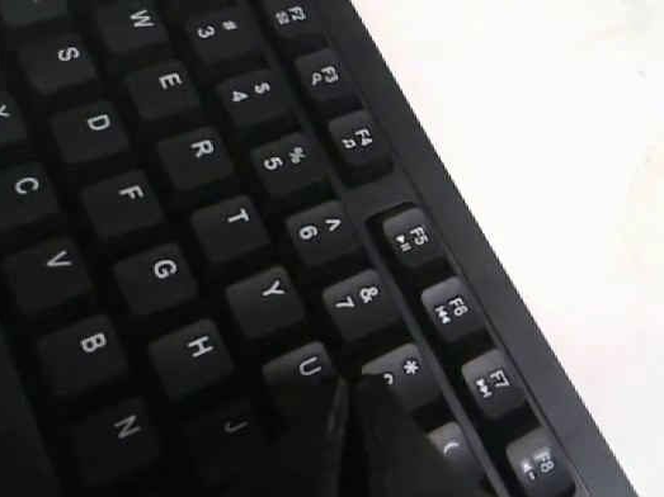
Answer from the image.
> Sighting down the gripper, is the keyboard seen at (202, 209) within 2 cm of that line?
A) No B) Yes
A
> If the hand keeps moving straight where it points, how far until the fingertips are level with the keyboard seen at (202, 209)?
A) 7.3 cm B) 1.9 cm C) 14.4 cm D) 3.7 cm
D
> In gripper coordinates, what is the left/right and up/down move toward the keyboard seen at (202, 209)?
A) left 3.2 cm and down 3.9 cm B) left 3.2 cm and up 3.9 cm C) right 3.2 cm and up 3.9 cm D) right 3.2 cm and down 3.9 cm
B
